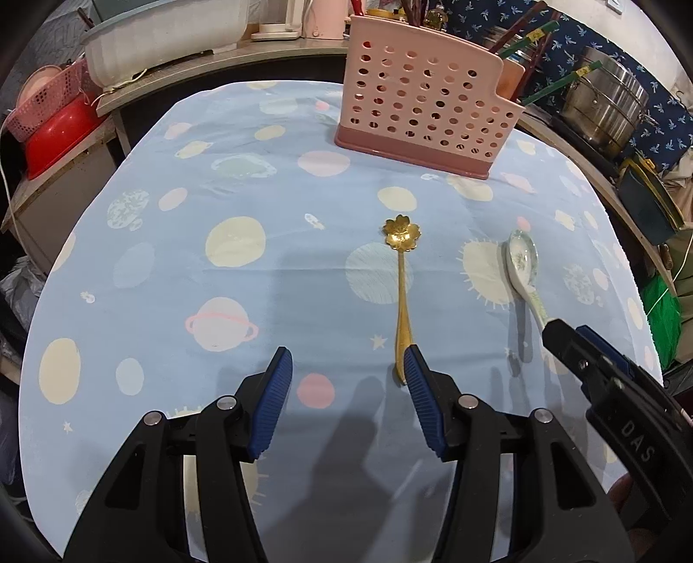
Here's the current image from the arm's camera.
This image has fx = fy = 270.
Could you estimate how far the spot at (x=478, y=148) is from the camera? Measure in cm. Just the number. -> 23.7
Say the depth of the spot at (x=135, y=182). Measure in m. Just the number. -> 0.204
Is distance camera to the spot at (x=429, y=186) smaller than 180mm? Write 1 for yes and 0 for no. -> 0
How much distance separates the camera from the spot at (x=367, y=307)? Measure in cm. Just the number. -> 16.2
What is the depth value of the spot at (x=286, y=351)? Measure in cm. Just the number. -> 11.5
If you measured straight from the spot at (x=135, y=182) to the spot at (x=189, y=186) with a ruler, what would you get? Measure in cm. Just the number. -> 8.4
